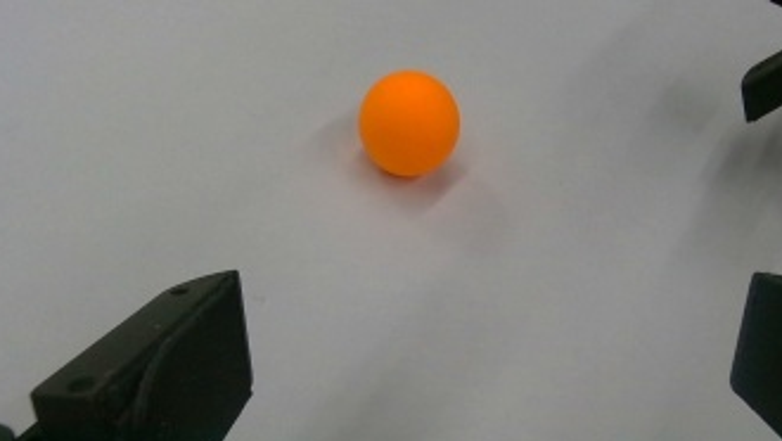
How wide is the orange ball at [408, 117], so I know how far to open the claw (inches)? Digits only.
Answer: 1.5
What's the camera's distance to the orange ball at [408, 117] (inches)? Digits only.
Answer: 7.5
